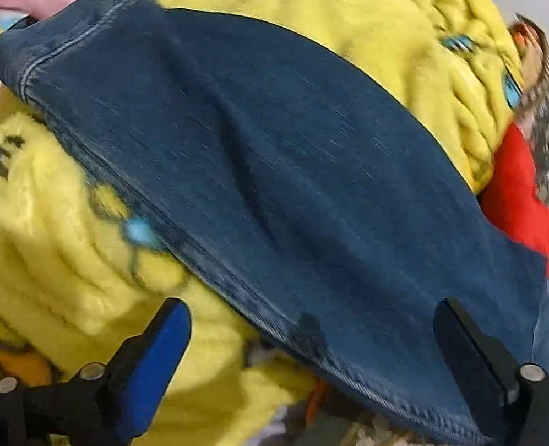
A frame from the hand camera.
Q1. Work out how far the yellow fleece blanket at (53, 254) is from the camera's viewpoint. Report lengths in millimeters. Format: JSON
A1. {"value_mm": 107}

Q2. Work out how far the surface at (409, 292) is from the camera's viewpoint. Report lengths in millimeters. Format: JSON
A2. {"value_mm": 169}

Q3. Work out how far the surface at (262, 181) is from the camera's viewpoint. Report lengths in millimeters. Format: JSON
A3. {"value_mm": 144}

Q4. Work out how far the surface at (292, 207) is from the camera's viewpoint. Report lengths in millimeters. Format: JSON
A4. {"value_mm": 147}

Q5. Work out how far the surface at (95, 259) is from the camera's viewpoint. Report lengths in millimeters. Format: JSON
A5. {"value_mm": 113}

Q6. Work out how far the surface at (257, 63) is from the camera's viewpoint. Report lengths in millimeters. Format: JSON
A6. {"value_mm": 150}

